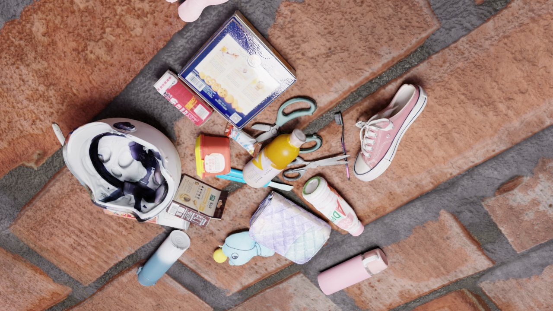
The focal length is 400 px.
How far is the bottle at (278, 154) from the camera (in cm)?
91.3
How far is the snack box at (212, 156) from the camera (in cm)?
93.5
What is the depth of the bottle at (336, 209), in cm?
100.1
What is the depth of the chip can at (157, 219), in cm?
104.1
